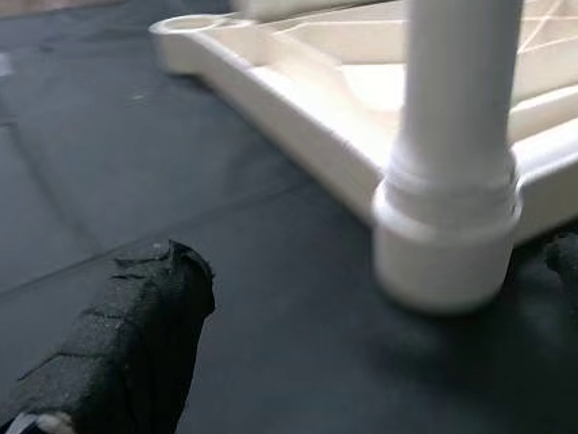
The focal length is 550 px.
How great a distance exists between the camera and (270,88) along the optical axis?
0.988 ft

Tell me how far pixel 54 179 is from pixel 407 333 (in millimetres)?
213

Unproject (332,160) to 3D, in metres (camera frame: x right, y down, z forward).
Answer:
(0.020, -0.026, 0.259)

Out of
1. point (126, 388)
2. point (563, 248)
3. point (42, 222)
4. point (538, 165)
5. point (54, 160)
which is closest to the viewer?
point (126, 388)

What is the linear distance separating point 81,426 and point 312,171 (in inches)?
8.93

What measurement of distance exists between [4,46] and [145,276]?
559mm

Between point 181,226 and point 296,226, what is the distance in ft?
0.173

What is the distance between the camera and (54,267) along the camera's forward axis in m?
0.243

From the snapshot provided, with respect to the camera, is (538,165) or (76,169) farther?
(76,169)

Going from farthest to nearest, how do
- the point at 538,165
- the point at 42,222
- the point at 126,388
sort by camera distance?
the point at 42,222 → the point at 538,165 → the point at 126,388

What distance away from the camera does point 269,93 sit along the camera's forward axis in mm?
305

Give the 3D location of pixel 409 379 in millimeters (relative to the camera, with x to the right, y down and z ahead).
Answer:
(39, 52, 175)

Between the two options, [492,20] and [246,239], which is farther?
[246,239]

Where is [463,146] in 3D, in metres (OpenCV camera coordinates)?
(0.053, -0.021, 0.165)

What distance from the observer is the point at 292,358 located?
0.186 metres

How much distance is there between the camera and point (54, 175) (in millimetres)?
313

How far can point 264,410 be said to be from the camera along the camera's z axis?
0.561ft

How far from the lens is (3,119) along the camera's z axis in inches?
15.31

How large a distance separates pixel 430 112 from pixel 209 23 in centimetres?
30.8

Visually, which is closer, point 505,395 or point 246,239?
point 505,395

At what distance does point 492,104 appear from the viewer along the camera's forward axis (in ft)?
0.519

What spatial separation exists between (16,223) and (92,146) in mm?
79

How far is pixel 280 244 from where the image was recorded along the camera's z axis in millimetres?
238
